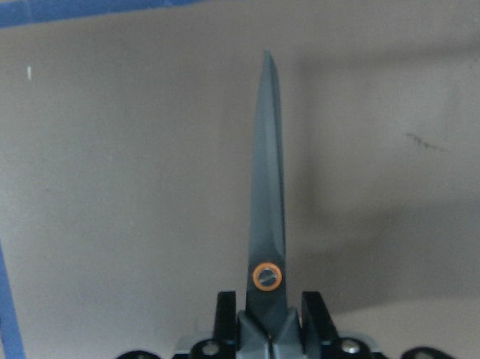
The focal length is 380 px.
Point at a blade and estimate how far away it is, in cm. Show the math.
Position in the image: (266, 306)
Opposite edges: (266, 51), (266, 331)
Apparent span = 331 - 51 = 280 px
Physical span ≈ 10.7 cm
Distance from the camera = focal length · physical span / apparent span = 380 · 10.7 / 280 = 14.5 cm
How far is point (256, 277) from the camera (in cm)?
14.2
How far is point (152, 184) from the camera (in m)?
0.165
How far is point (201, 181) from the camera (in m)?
0.164
